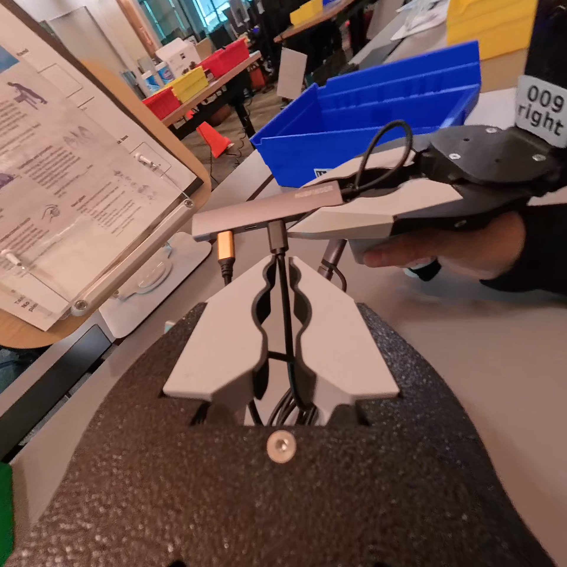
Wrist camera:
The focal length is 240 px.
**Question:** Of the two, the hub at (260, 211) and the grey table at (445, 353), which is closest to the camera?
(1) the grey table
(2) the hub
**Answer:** 2

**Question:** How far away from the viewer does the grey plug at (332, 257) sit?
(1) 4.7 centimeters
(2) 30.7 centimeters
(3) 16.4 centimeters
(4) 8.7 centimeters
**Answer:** 3

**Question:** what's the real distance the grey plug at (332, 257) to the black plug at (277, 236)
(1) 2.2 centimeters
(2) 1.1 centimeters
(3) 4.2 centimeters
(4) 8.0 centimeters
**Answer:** 3

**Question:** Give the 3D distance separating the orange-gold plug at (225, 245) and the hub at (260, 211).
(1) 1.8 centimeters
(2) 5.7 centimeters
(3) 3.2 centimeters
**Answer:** 3

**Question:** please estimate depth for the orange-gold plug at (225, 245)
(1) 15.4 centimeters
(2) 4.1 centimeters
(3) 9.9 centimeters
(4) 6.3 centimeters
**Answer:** 1

